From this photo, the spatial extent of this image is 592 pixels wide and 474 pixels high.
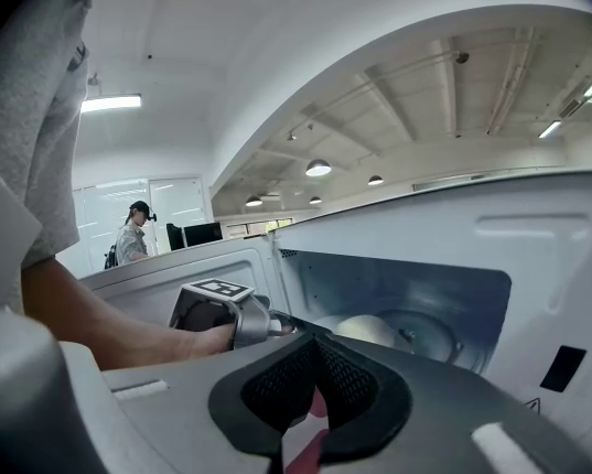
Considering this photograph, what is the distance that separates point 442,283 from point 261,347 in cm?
35.9

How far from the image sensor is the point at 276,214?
5661 mm

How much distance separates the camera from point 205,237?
4.937 ft

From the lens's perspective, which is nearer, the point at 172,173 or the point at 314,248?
the point at 314,248

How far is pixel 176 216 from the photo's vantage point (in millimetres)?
2582

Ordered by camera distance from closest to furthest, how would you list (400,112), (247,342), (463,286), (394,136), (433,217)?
1. (433,217)
2. (247,342)
3. (463,286)
4. (400,112)
5. (394,136)

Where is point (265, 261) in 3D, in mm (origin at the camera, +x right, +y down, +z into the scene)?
(-54, 42, 286)

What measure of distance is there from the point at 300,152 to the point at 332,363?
4.712 metres

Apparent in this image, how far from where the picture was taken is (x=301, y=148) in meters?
4.078

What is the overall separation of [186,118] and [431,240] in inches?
155.63

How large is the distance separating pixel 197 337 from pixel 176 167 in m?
3.391

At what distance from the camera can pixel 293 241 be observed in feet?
0.693

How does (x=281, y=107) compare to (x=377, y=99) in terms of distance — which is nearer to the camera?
(x=281, y=107)

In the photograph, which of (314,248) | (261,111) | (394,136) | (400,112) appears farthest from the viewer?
(394,136)

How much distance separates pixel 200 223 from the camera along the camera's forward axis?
111.74 inches

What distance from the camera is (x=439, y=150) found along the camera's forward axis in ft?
11.459

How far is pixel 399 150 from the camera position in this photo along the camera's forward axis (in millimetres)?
4260

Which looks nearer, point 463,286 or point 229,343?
point 229,343

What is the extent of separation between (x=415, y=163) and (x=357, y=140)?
1.921m

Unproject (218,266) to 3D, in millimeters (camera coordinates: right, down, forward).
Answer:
(-123, 45, 255)

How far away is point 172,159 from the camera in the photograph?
2.485m

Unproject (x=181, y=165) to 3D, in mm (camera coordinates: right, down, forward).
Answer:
(-2019, -1249, 2581)

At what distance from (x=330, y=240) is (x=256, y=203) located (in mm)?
4999
